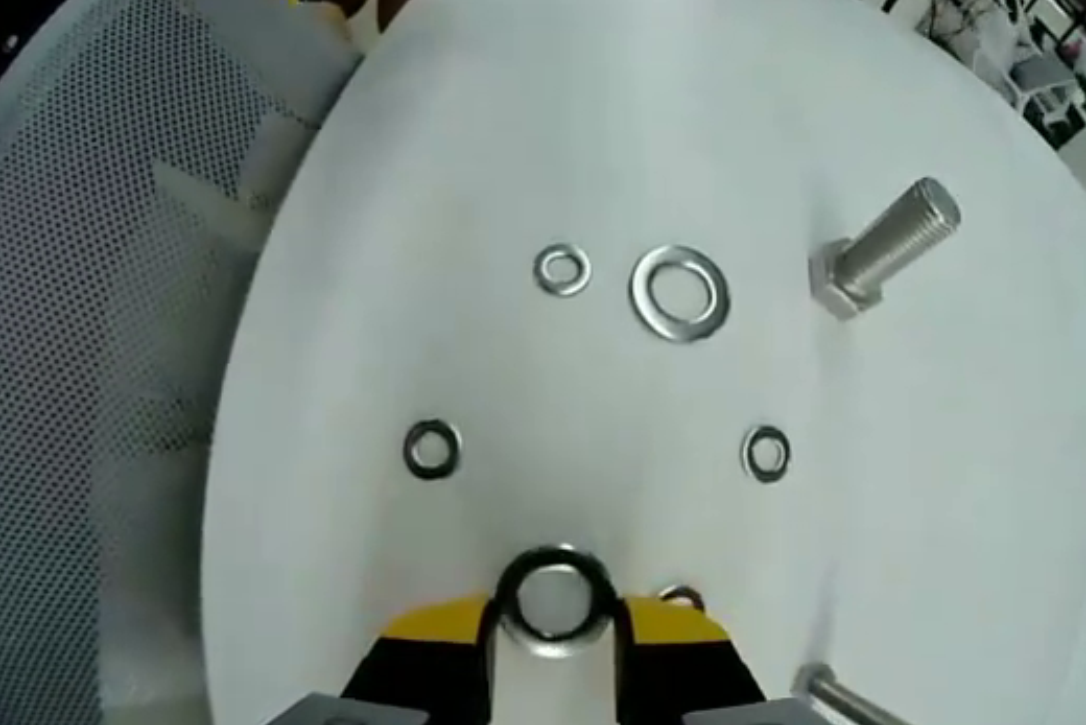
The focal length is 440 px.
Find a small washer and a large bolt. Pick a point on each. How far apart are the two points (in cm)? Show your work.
Small washer: at (560, 251), depth ≈ 14.8 cm
Large bolt: at (848, 270), depth ≈ 12.7 cm
Offset in the image plane ≈ 10.5 cm
Depth offset = 14.8 − 12.7 = 2.1 cm
Total distance = √(offset in the image plane² + depth offset²) = √(10.5² + 2.1²) = 10.7 cm
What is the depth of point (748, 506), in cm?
13.1
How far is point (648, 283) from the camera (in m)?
0.145
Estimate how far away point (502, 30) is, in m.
0.176
